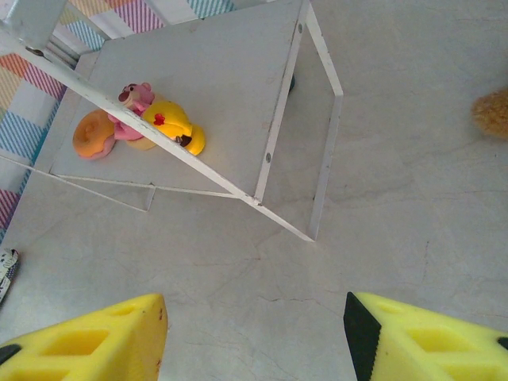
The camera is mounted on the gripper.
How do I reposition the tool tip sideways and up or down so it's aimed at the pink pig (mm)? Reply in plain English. 108 millimetres left and 24 millimetres up, then it's aligned.
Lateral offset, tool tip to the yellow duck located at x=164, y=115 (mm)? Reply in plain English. About 68 millimetres left, I think.
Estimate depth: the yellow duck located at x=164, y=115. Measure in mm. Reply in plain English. Approximately 239 millimetres.
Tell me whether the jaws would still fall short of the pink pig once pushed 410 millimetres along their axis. No.
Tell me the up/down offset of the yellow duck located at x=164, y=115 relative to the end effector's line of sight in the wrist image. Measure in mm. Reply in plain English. Jog 19 millimetres up.
